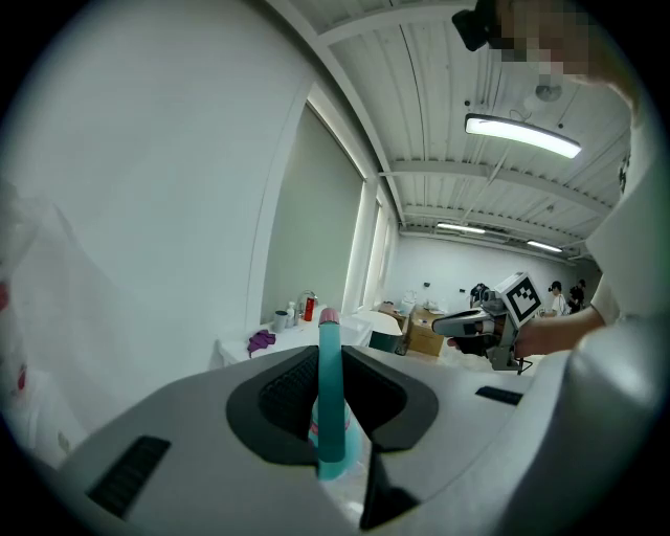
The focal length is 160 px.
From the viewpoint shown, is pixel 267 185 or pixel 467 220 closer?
pixel 267 185

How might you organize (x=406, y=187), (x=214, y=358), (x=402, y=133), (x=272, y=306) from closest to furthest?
(x=214, y=358), (x=272, y=306), (x=402, y=133), (x=406, y=187)

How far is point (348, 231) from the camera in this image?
203.3cm

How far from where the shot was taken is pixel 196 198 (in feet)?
1.490

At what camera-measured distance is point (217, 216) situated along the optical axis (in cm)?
54.4

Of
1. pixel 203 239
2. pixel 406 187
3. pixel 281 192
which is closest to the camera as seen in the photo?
pixel 203 239

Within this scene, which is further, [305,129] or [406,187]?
[406,187]

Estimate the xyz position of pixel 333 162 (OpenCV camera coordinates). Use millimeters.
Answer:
(-5, -1096, 1461)

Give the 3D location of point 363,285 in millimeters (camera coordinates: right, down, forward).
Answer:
(554, 319, 2889)

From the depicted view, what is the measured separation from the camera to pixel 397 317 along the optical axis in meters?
2.585

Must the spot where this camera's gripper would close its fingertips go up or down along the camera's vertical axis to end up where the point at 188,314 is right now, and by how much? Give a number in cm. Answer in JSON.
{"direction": "down", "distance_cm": 13.4}

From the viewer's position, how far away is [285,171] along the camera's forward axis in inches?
38.38

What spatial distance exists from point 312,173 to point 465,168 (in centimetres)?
210.8

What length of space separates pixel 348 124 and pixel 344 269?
5.607ft

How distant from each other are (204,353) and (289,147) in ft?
3.841

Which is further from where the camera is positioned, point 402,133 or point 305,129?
point 402,133

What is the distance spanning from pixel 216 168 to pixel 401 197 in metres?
3.569

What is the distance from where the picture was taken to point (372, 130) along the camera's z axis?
1.334 meters

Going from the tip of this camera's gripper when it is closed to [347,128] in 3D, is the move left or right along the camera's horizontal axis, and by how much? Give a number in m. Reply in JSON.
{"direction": "right", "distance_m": 0.120}

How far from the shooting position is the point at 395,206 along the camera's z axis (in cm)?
365.2

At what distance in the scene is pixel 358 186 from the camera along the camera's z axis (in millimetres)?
2110

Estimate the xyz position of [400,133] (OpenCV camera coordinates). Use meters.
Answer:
(0.811, -1.648, 1.496)

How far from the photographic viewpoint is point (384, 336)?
4.880 ft

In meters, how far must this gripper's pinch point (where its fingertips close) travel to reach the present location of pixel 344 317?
1.311

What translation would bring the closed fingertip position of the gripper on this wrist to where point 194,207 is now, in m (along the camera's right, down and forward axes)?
(-0.531, -0.280, 0.346)

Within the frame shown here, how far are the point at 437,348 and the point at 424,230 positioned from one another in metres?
3.333

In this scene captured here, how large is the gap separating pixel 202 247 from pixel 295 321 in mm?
716
